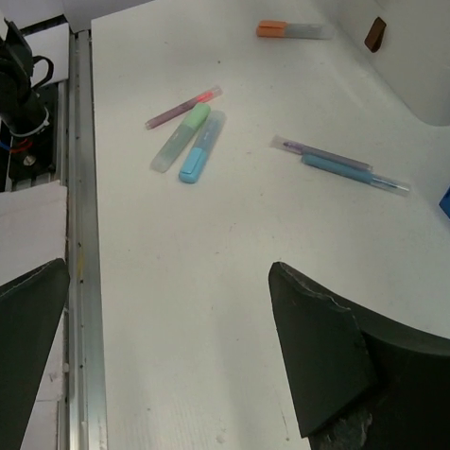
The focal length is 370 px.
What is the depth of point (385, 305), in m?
0.338
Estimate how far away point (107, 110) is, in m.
0.572
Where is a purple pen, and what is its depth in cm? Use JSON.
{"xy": [216, 91], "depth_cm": 53.4}
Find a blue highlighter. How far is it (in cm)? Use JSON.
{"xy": [190, 171], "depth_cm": 45.1}
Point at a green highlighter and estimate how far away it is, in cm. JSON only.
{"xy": [195, 119], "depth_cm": 49.8}
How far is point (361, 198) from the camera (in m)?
0.402
